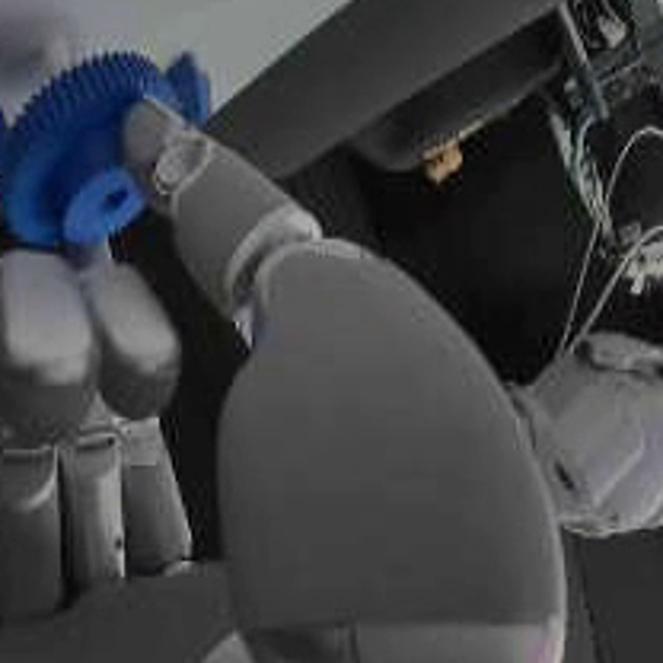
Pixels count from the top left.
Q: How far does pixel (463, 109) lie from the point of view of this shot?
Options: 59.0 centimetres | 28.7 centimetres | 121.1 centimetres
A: 121.1 centimetres
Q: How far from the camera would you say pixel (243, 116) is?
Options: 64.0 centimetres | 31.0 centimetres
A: 31.0 centimetres
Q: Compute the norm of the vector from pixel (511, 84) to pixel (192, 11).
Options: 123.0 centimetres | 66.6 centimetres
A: 123.0 centimetres
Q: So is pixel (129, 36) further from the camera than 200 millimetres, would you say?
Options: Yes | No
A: No
